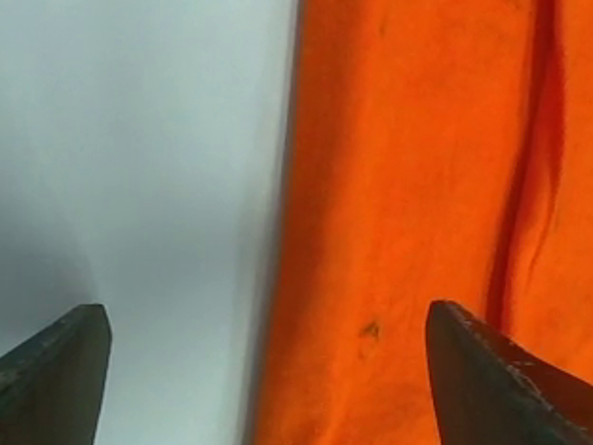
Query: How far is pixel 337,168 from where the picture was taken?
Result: 6.5 inches
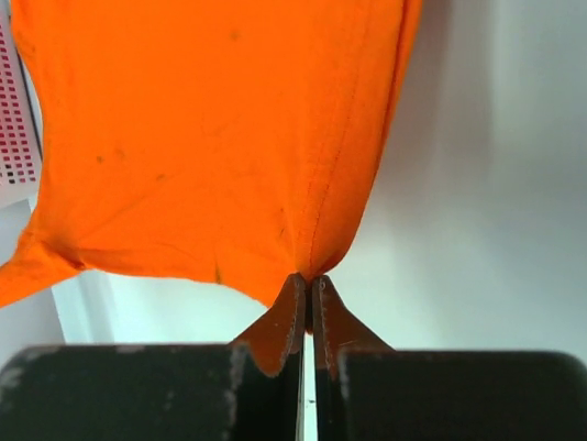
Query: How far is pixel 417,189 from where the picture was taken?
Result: 8.2 inches
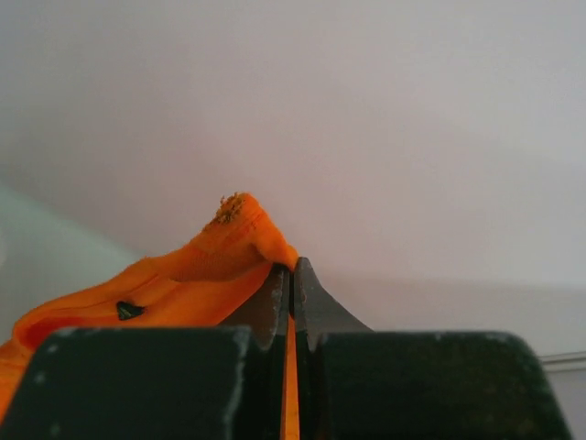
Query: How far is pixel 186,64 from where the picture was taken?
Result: 10.2 inches
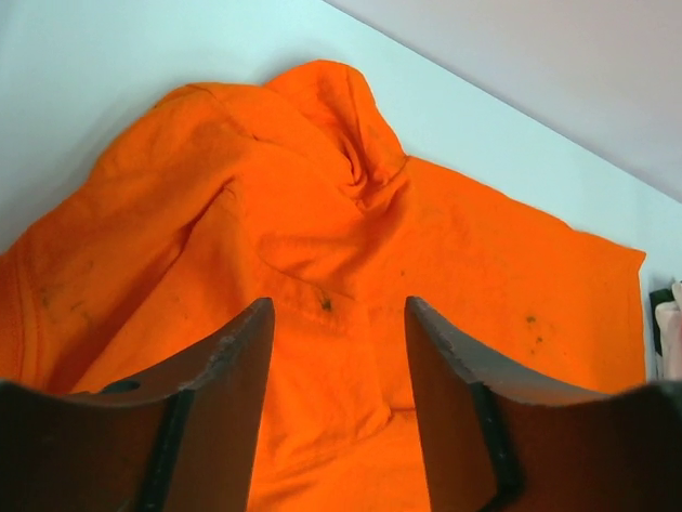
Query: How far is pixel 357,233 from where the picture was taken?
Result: 10.9 inches
